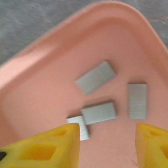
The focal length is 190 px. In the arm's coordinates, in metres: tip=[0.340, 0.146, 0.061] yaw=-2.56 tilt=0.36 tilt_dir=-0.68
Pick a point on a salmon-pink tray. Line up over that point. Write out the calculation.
Salmon-pink tray: pixel (23, 92)
Where the gripper would land: (114, 105)
Gap right in the image ≈ -0.068 m
Gap up in the image ≈ 0.008 m
Image right, in the arm's axes = (cos(yaw), sin(yaw)) = (cos(-2.56), sin(-2.56)) = (-0.836, -0.549)
Image up, in the arm's axes = (-sin(yaw), cos(yaw)) = (0.549, -0.836)
Move = gap right * image right + gap up * image up = -0.068 * (-0.836, -0.549) + 0.008 * (0.549, -0.836) = (0.061, 0.031) m
Goal = tip + move = (0.340, 0.146) + (0.061, 0.031) = (0.401, 0.177) m
Length of the move = sqrt(0.061^2 + 0.031^2) = 0.068 m
Lined up already (within 0.02 m)? 0.068 >= 0.02, so no
